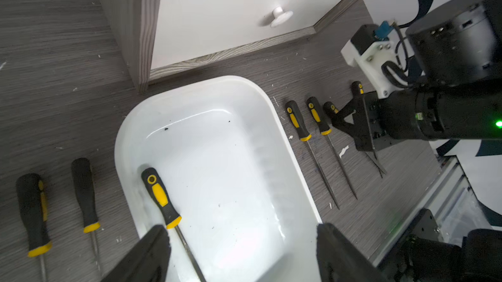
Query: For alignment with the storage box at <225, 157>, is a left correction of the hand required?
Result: Yes
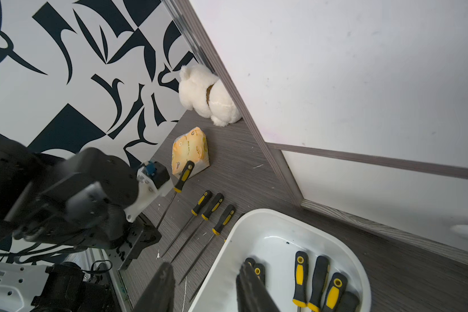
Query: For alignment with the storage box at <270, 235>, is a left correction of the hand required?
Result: No
